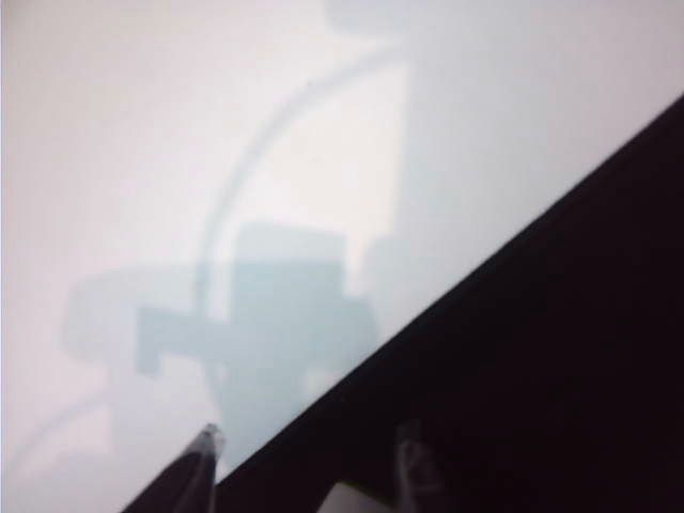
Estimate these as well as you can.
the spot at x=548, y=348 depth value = 9.8 centimetres
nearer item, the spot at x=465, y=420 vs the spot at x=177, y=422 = The spot at x=465, y=420
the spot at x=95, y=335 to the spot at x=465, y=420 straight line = 10.4 centimetres
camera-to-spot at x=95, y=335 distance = 13.9 centimetres
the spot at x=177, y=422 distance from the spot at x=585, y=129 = 12.3 centimetres
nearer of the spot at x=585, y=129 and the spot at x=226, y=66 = The spot at x=585, y=129
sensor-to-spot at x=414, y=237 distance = 10.9 centimetres
